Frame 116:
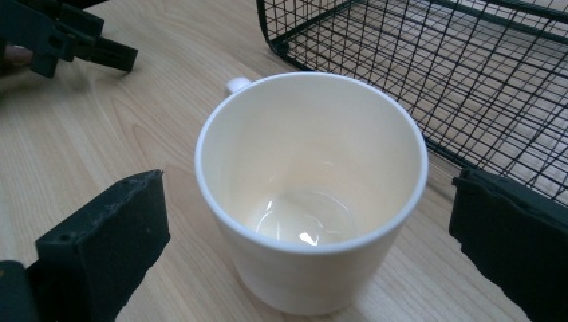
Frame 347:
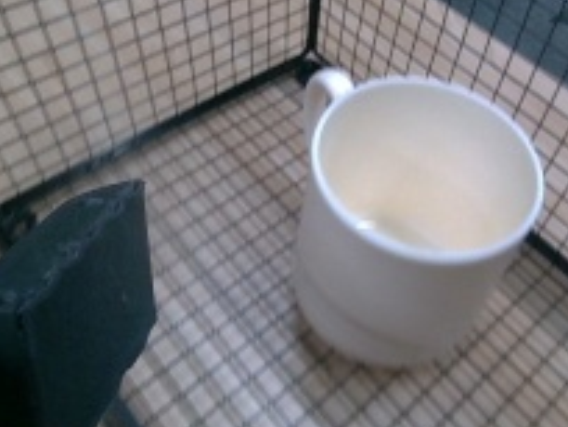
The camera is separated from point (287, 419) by 250 millimeters.
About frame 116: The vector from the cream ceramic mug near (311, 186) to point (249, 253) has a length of 96 millimeters.
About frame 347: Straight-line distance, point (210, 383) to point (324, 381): 47 millimeters.
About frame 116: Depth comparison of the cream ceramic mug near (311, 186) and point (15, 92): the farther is point (15, 92).
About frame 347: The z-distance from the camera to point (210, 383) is 258 millimeters.
